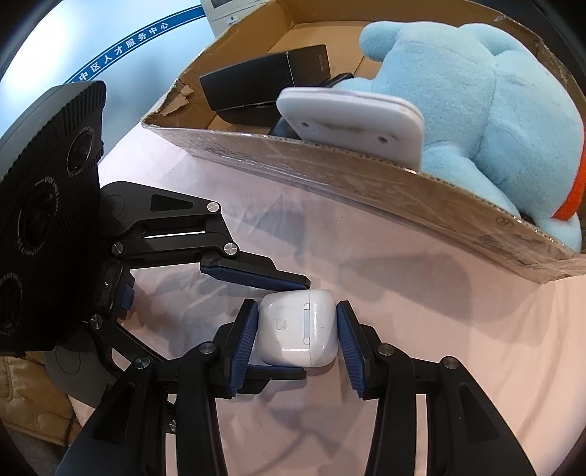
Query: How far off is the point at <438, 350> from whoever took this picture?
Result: Approximately 10 cm.
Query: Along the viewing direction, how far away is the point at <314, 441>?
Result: I'd estimate 10 cm.
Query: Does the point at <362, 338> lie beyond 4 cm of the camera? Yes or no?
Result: Yes.
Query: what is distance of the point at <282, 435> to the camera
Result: 10 cm, roughly.
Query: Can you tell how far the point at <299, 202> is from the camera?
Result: About 18 cm.
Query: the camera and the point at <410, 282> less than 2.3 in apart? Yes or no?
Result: No.
